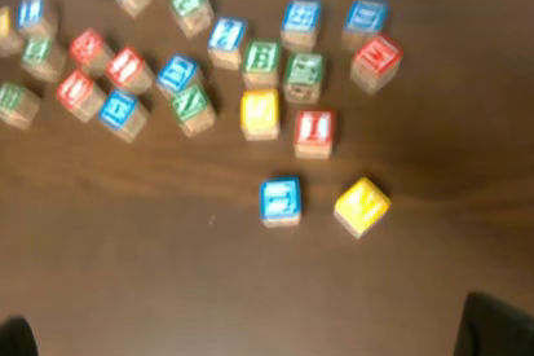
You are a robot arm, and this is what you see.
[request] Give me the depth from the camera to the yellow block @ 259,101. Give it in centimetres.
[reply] 37
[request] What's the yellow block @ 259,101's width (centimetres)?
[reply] 3
